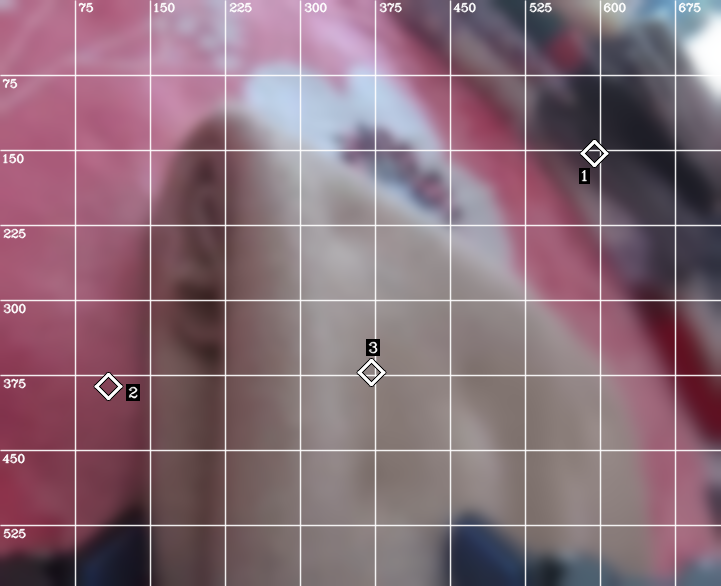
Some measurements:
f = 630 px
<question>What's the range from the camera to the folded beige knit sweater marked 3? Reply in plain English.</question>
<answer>Close to 14.5 cm.</answer>
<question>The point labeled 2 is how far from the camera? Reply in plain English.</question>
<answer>13.7 cm, roughly.</answer>
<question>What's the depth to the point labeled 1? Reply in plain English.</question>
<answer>62.8 cm from the camera.</answer>
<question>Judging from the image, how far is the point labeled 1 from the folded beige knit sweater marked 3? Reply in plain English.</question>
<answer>57.0 cm or so.</answer>
